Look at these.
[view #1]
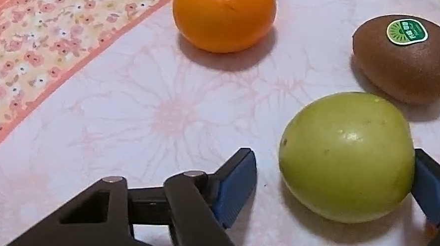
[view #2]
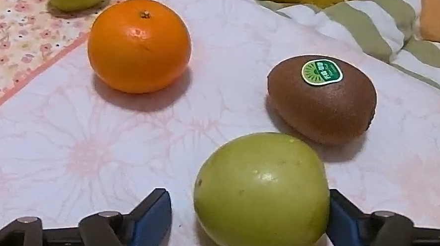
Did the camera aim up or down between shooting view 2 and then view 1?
down

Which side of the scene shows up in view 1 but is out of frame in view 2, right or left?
left

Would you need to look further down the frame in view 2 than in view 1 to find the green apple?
yes

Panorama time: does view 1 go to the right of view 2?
no

